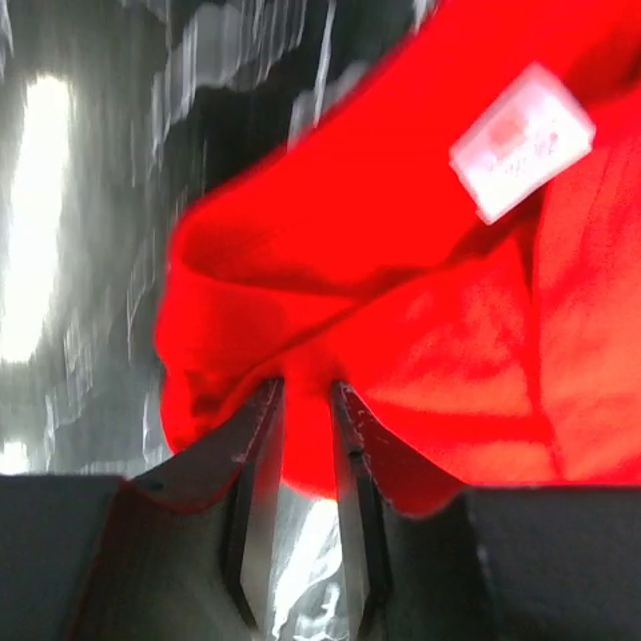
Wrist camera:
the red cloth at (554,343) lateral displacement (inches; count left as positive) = -2.7
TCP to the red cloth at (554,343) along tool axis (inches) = 0.3
